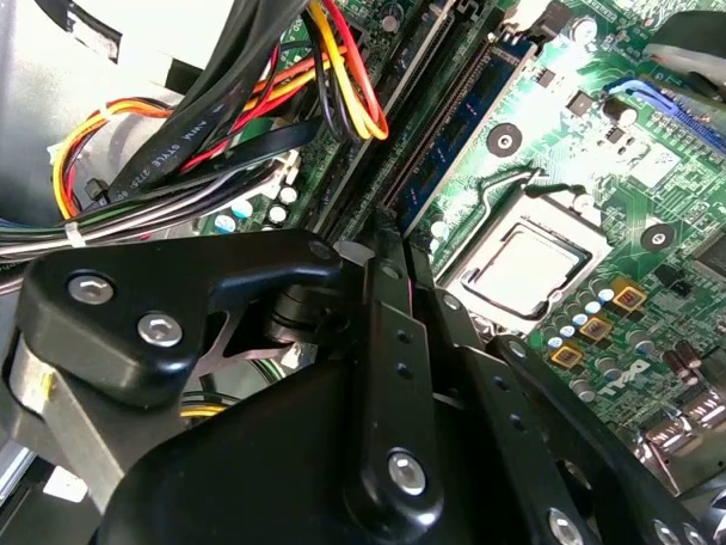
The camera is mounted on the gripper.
extra camera distance the point at x=406, y=373 compared to the point at x=240, y=464 ... 24 mm
greater camera distance (the point at x=629, y=59, the point at x=98, y=144) ... the point at x=98, y=144
3D dist the point at x=383, y=206 to the point at x=406, y=373 ... 92 mm
camera-to-point at x=406, y=144 distance ... 159 mm
